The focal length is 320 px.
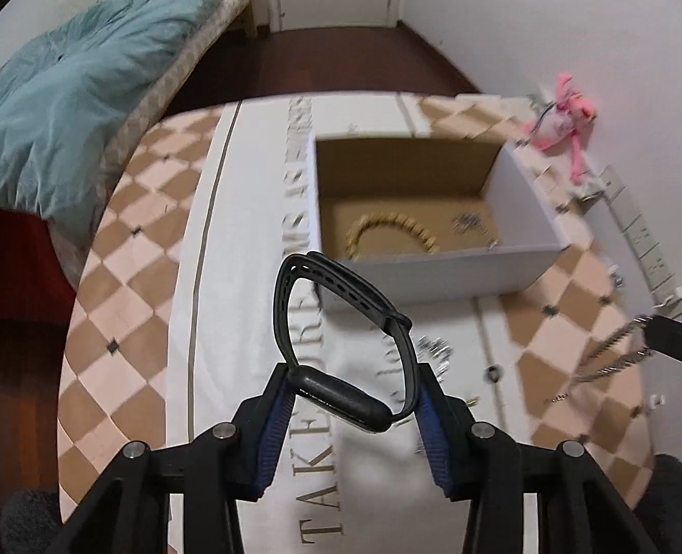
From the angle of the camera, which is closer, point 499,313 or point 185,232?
point 499,313

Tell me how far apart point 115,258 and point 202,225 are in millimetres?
102

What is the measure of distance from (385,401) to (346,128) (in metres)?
0.304

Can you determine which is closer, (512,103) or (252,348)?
(252,348)

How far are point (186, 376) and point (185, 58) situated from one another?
78.0cm

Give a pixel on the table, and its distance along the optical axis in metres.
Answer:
(135, 267), 0.254 metres

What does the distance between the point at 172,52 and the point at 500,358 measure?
81.5cm

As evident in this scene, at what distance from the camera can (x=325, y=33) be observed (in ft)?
5.624

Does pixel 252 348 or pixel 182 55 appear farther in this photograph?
pixel 182 55

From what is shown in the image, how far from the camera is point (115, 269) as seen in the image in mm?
253

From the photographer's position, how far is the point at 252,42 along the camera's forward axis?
165.2 cm

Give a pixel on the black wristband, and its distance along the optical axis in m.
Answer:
[345, 345], 0.223 m

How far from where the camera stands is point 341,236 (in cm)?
26.8

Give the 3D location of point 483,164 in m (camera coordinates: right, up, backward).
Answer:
(0.135, 0.109, -0.265)

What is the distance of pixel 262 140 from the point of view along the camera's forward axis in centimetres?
34.0

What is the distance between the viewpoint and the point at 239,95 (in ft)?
4.040

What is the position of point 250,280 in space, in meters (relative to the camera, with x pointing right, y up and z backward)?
(-0.073, -0.002, -0.248)

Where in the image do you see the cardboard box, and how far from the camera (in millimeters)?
(452, 272), 198 millimeters

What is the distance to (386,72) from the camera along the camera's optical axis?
1363mm

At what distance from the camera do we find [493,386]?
0.676ft
